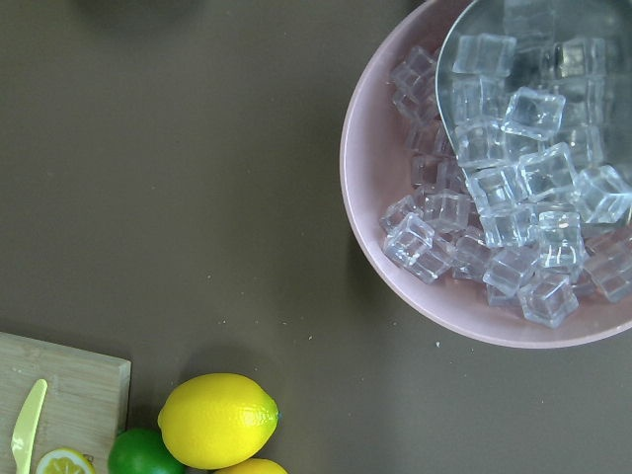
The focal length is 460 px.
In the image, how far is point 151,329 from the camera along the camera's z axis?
15.61 inches

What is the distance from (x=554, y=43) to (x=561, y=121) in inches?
1.61

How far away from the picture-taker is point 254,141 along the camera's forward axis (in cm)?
36.8

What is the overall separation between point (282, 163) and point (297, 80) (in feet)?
0.215

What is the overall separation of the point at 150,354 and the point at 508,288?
0.976ft

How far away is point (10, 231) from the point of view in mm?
419

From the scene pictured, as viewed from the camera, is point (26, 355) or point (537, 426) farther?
point (26, 355)

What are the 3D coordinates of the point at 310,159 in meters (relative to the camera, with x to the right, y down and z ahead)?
(-0.005, -0.060, 0.360)

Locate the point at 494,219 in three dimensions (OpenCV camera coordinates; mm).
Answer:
(99, -9, 256)

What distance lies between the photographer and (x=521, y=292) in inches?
10.36

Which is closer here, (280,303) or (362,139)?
(362,139)

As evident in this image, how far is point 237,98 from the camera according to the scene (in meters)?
0.369

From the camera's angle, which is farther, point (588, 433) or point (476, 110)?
point (588, 433)

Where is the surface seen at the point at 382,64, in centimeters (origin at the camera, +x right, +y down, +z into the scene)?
(3.7, -9.7, 25.8)

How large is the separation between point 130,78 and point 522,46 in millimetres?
304

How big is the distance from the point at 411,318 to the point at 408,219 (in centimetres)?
10.6

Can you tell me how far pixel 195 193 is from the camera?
1.250ft

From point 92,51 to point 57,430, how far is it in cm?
33.1

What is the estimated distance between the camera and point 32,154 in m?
0.409

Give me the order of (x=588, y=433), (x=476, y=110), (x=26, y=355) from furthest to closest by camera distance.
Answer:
(x=26, y=355), (x=588, y=433), (x=476, y=110)

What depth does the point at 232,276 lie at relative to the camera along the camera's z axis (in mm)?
379

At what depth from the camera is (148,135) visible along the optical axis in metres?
0.386

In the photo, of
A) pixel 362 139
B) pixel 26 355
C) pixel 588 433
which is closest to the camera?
pixel 362 139
